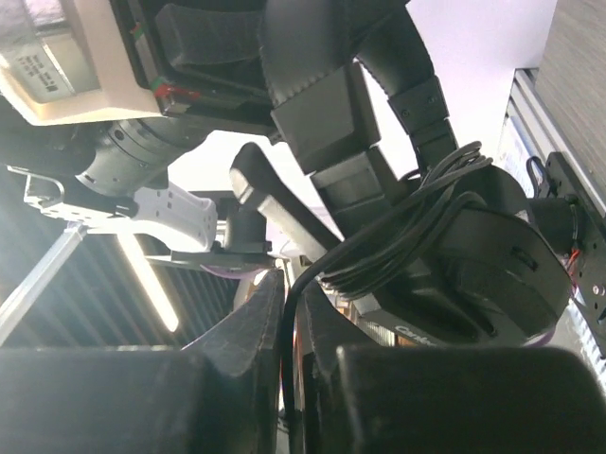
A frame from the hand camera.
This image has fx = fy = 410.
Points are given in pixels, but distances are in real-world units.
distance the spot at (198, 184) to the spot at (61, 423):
767 millimeters
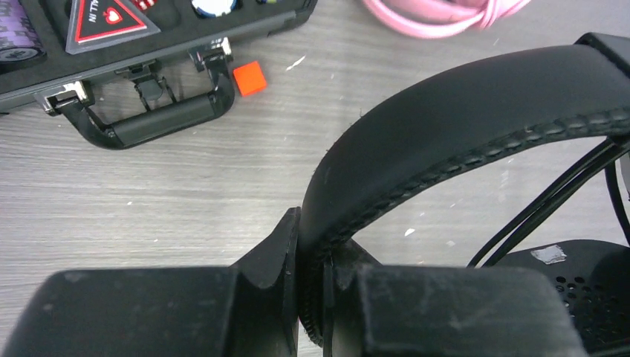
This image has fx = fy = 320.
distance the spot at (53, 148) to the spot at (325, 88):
270 millimeters
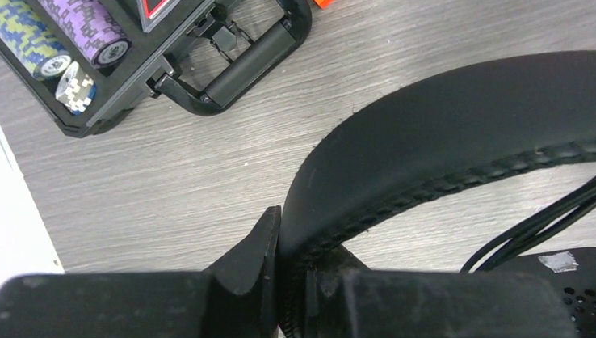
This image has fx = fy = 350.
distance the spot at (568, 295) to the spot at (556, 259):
18 millimeters
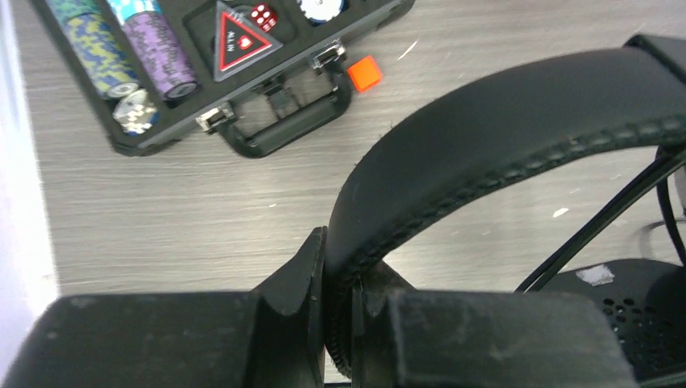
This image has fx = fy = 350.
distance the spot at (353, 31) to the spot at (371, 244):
296 millimeters
